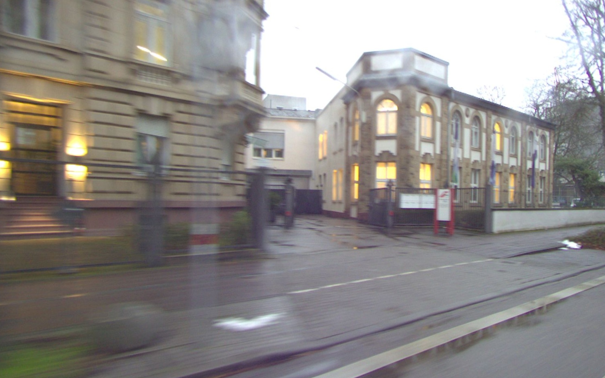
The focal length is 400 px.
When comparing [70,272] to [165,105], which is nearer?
[70,272]

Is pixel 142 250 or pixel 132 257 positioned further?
pixel 132 257

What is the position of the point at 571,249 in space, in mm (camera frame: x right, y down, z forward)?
(8825, 1913, 12652)

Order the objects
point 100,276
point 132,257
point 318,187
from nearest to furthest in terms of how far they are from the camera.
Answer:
point 100,276, point 132,257, point 318,187

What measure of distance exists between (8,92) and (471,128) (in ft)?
78.8

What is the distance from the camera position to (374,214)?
2016cm

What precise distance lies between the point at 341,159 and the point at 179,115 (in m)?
16.2

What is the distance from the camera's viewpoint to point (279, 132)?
38.8m

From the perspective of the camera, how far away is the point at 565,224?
813 inches

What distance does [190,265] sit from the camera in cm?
848

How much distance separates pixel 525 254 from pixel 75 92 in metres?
14.3

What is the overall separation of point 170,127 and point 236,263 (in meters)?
7.30

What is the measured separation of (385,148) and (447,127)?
15.3ft

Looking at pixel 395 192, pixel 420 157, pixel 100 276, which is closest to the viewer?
pixel 100 276

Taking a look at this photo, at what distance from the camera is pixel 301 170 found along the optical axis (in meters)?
38.5

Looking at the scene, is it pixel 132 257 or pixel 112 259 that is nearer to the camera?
pixel 112 259

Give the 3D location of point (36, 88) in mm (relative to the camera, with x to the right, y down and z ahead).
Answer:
(-7610, -2772, 12203)

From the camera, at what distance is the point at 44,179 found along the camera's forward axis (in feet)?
46.1

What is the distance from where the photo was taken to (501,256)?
1077 centimetres

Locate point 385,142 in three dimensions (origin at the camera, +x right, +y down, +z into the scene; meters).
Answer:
(4.77, -2.56, 22.86)

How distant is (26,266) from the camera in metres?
7.84

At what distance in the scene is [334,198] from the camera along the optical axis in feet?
103

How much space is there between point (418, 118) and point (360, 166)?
4205 millimetres
